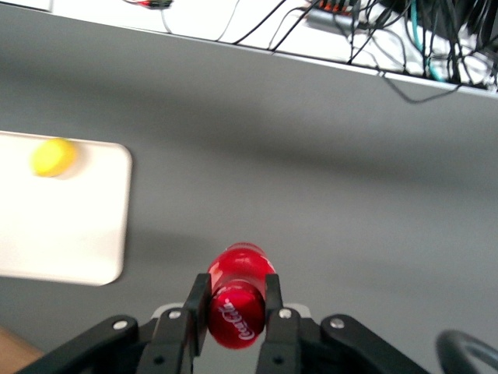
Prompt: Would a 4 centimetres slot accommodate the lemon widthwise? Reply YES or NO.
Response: NO

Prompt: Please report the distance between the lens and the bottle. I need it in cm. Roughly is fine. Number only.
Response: 16

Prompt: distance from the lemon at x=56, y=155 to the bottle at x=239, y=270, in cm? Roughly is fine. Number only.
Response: 50

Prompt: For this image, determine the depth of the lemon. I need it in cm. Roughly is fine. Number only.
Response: 52

